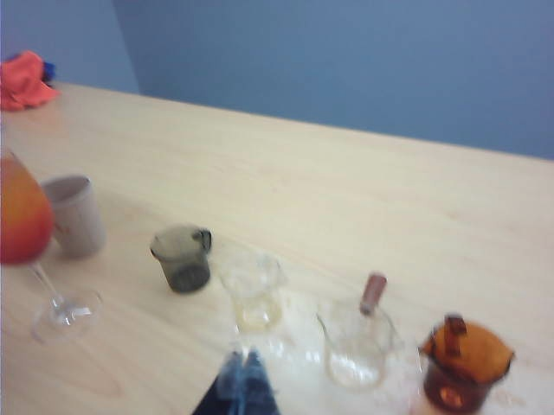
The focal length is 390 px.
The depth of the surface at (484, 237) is 0.499 metres.
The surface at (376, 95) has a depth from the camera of 1.751 metres.
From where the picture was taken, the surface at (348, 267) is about 0.474 metres away.
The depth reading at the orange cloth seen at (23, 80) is 0.986 metres.
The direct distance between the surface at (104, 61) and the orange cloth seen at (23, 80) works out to 1.453 metres.
